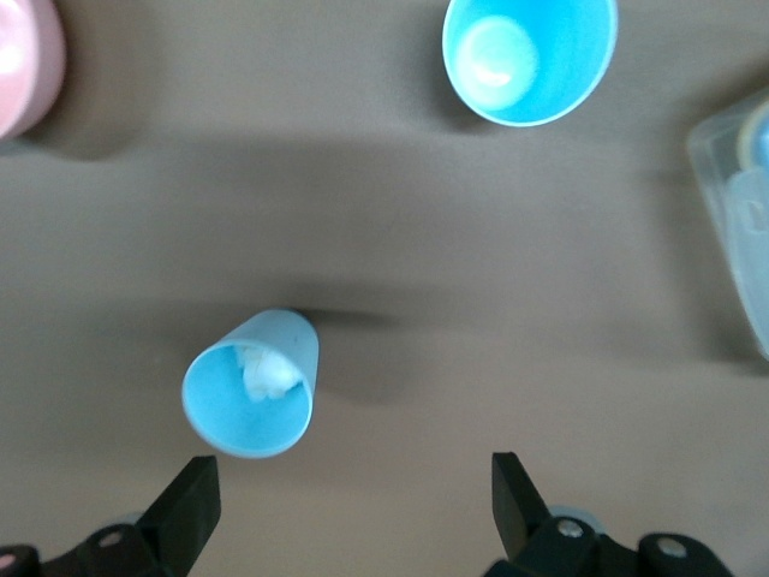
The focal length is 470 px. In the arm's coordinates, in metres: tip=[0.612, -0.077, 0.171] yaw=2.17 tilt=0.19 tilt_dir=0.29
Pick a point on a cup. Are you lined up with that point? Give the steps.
Cup: at (249, 385)
Spot straight below the gripper: (383, 300)
Gap right in the picture ≈ -0.095 m
Gap up in the picture ≈ -0.055 m
Picture right, in the arm's axes = (cos(yaw), sin(yaw)) = (cos(2.17), sin(2.17)) = (-0.564, 0.826)
Picture up, in the arm's axes = (-sin(yaw), cos(yaw)) = (-0.826, -0.564)
Move = gap right × picture right + gap up × picture up = -0.095 × (-0.564, 0.826) + (-0.055) × (-0.826, -0.564) = (0.099, -0.047) m
Goal = tip + move = (0.612, -0.077) + (0.099, -0.047) = (0.711, -0.124) m
Distance to move = √(0.099² + (-0.047)²) = 0.110 m
Lined up (within 0.02 m)? 0.110 ≥ 0.02, so no
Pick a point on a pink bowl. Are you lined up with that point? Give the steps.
Pink bowl: at (33, 59)
Spot straight below the gripper: (383, 300)
Gap right in the picture ≈ -0.198 m
Gap up in the picture ≈ 0.157 m
Picture right, in the arm's axes = (cos(yaw), sin(yaw)) = (cos(2.17), sin(2.17)) = (-0.564, 0.826)
Picture up, in the arm's axes = (-sin(yaw), cos(yaw)) = (-0.826, -0.564)
Move = gap right × picture right + gap up × picture up = -0.198 × (-0.564, 0.826) + 0.157 × (-0.826, -0.564) = (-0.018, -0.252) m
Goal = tip + move = (0.612, -0.077) + (-0.018, -0.252) = (0.594, -0.329) m
Distance to move = √((-0.018)² + (-0.252)²) = 0.253 m
Lined up (within 0.02 m)? 0.253 ≥ 0.02, so no
